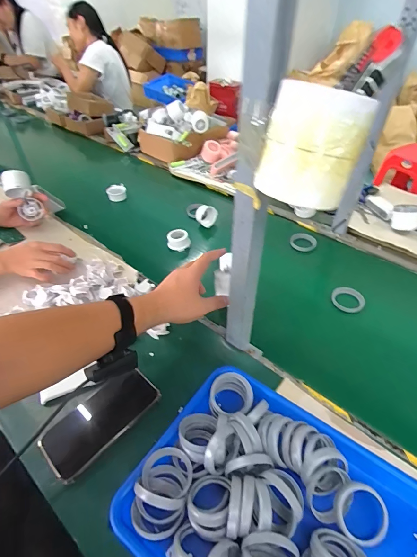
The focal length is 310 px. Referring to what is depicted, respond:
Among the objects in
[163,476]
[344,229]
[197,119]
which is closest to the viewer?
[163,476]

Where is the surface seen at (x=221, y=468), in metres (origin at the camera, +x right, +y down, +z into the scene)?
(0.017, 0.240, 0.399)

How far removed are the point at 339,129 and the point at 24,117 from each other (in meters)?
2.123

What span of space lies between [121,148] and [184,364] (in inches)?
43.58

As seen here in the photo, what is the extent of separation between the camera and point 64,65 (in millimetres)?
2200

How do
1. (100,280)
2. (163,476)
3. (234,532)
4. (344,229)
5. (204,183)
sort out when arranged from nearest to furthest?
(234,532)
(163,476)
(100,280)
(344,229)
(204,183)

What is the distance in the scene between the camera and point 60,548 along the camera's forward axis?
438 millimetres

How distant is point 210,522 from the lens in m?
0.342

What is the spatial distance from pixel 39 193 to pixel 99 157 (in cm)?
82.0

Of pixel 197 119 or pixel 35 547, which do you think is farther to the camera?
pixel 197 119

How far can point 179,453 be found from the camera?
40.2 centimetres

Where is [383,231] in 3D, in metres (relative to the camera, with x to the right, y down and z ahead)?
(0.454, -0.121, 0.816)

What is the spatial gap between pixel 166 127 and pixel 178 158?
0.415 ft

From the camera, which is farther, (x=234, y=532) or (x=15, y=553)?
(x=15, y=553)

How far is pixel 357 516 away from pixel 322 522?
50mm

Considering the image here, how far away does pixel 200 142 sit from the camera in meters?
1.165

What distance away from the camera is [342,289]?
2.184ft

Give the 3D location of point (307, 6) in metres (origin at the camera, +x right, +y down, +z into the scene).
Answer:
(0.198, -0.542, 0.628)

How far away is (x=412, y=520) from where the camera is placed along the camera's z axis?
0.373 metres

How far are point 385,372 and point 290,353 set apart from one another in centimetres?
20.9

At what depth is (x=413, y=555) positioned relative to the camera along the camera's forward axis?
13.82 inches

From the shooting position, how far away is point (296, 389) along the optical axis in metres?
0.493

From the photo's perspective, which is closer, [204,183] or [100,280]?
[100,280]
